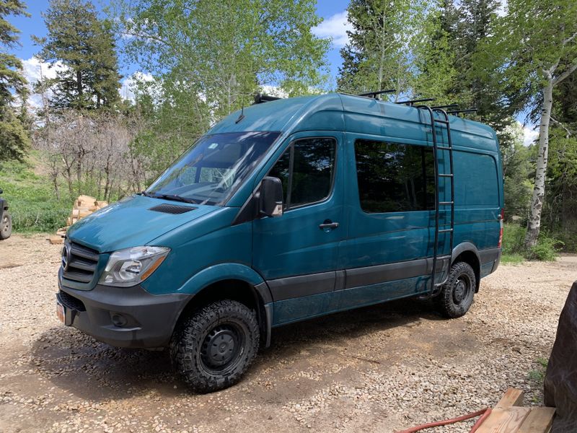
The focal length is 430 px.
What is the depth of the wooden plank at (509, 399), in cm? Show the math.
Opposite edges: (495, 407), (523, 391)
True size ≈ 25.2 cm
Size in the image = √((523 − 495)² + (407 − 391)²) = 32 px
Depth = focal length × true size ÷ size in the image = 430 × 25.2 ÷ 32 = 338.6 cm
